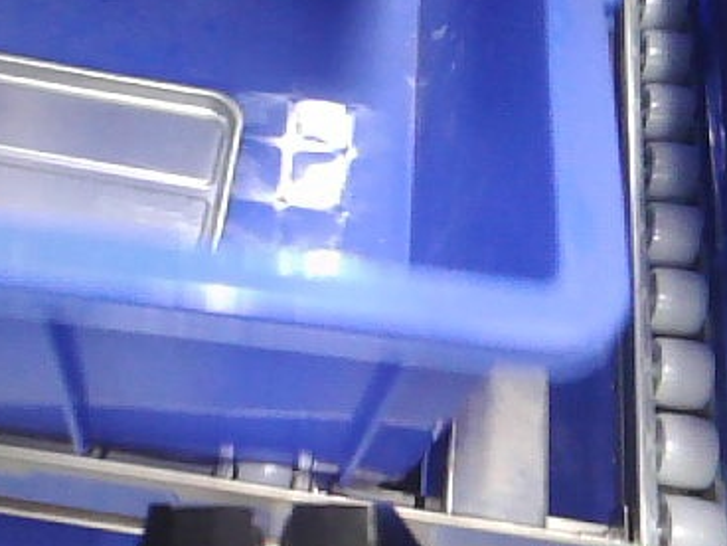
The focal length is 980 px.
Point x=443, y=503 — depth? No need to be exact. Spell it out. Thirty-seven centimetres.
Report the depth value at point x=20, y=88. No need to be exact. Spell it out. Forty-six centimetres.
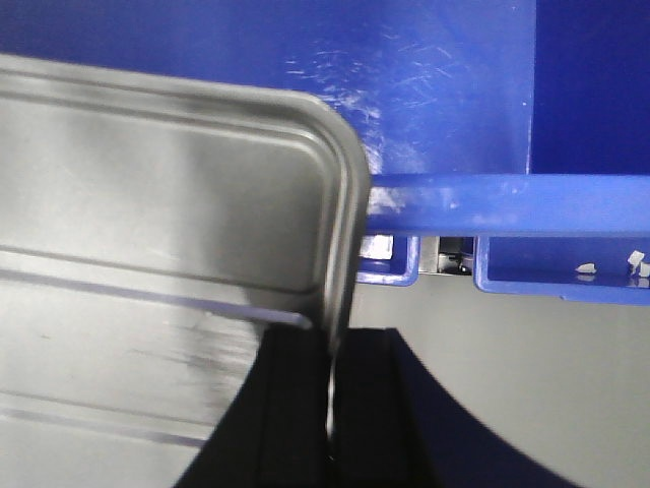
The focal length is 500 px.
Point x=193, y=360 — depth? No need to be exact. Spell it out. Thirteen centimetres.
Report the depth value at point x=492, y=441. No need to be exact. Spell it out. Seven centimetres.
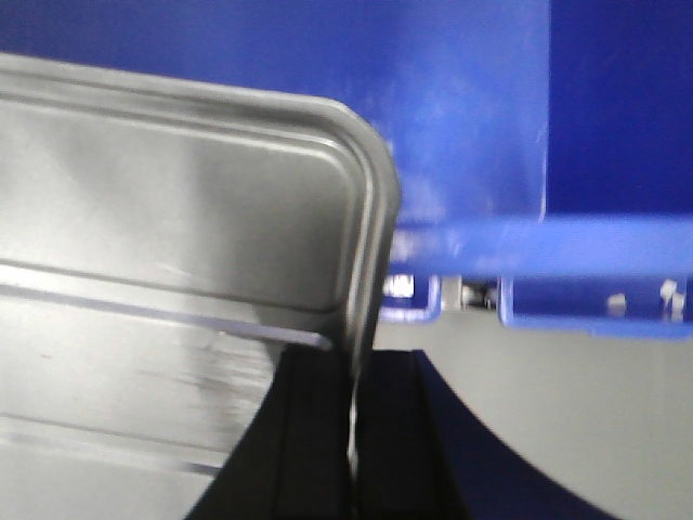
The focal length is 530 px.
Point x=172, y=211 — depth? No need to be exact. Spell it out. Twelve centimetres.
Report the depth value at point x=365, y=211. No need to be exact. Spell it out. Eleven centimetres.
